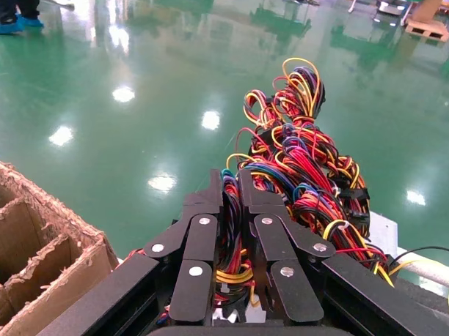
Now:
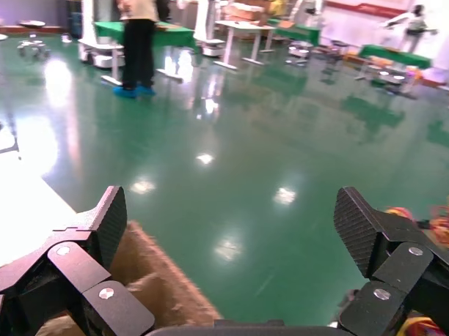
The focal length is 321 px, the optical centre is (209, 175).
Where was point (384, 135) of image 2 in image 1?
[294, 46]
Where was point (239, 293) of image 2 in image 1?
[167, 216]
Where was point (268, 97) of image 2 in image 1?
[177, 18]
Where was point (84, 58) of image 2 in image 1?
out of view
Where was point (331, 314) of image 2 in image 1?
hidden
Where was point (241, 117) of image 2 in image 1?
[149, 43]
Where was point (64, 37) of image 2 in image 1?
out of view
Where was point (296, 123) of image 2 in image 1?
[208, 43]
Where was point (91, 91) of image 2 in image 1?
out of view
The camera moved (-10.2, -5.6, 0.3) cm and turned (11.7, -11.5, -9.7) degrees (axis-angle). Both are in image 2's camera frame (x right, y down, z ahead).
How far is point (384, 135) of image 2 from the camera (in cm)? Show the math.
Match in image 1: (294, 46)
Lens distortion: small
Corrected for the turn = (294, 46) rotated by (-11.7, 11.5, 9.7) degrees = (377, 132)
Disparity in x = 377 − 384 = -7 px, too small to triangulate
Depth ≈ 369.5 cm
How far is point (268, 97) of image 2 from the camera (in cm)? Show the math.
Match in image 1: (177, 18)
Lens distortion: small
Corrected for the turn = (177, 18) rotated by (-11.7, 11.5, 9.7) degrees = (261, 94)
Disparity in x = 261 − 268 = -7 px, too small to triangulate
Depth ≈ 426.5 cm
